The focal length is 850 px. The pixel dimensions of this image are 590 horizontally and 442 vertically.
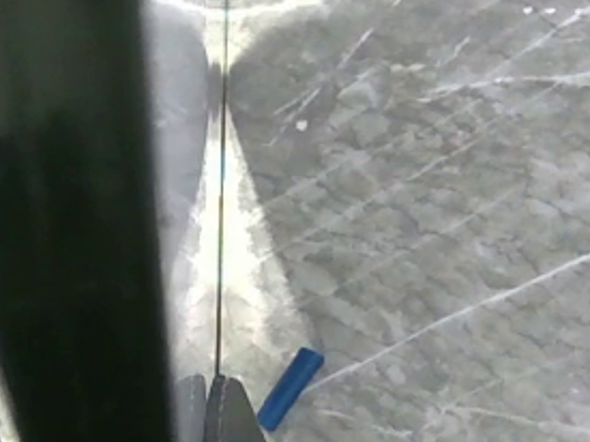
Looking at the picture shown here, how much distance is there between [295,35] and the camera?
47.8cm

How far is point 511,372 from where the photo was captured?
0.33 meters

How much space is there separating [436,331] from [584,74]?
0.407ft

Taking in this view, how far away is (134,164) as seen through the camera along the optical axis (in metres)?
0.05

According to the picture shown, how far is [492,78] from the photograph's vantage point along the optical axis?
1.289 feet

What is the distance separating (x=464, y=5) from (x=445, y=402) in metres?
0.19

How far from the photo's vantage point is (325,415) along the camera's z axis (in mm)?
366

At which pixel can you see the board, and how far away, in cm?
(9, 104), 4.9 cm

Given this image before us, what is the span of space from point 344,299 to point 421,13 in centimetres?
15.1

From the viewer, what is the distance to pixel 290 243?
0.42m

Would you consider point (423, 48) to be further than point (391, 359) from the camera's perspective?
Yes

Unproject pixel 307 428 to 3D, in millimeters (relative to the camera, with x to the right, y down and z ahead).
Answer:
(5, 91, 367)

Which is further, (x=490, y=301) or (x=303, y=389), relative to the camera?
(x=303, y=389)

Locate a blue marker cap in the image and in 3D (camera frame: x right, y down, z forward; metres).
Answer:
(286, 389), at (-0.004, 0.076, 0.376)

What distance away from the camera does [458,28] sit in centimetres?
41.5

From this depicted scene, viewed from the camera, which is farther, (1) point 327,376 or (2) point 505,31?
(2) point 505,31

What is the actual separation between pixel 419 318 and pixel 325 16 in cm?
19.2

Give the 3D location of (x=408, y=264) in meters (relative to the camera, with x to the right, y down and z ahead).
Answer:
(0.049, 0.020, 0.375)

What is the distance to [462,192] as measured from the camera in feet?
1.23
